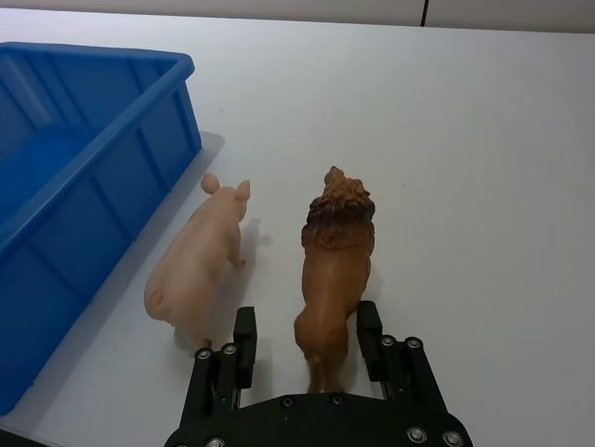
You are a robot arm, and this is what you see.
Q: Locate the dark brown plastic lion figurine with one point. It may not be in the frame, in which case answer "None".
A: column 337, row 270
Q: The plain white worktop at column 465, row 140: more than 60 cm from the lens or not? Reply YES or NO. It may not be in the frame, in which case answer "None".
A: NO
